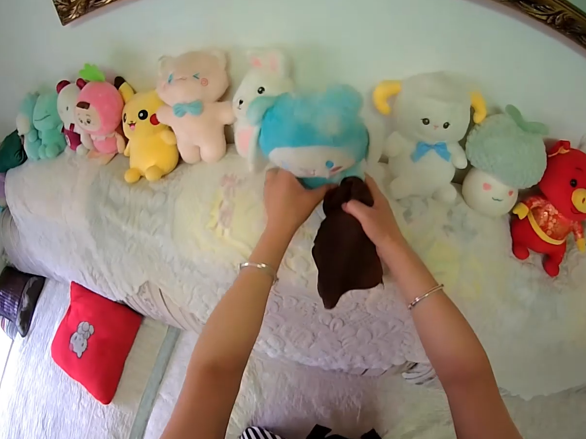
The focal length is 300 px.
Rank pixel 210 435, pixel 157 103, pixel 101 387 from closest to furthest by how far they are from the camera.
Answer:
pixel 210 435, pixel 157 103, pixel 101 387

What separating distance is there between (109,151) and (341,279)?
26.49 inches

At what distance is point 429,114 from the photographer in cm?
42.1

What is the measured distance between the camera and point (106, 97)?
22.65 inches

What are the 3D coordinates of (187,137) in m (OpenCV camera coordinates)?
(-0.221, -0.177, 0.587)

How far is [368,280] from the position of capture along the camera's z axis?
45.9 cm

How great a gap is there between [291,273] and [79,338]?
0.86m

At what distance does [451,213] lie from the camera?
529mm

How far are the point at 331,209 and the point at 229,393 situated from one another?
30.0 centimetres

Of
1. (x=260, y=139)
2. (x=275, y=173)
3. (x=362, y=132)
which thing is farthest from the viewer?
(x=275, y=173)

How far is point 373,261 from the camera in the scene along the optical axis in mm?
454

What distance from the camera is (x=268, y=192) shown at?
46.6cm

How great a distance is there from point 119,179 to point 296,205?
1.682 feet

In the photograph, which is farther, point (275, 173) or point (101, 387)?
point (101, 387)

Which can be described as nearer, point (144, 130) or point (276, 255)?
point (276, 255)

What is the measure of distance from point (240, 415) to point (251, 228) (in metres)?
0.65

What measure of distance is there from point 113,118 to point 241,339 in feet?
1.97

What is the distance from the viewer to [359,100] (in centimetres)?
35.2

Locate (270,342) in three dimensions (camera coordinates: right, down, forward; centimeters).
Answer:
(-6.1, 32.6, 74.7)

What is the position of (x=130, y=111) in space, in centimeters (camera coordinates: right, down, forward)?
(-37.1, -26.1, 58.6)

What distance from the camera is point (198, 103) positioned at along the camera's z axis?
1.734 feet

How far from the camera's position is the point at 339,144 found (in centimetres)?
37.2
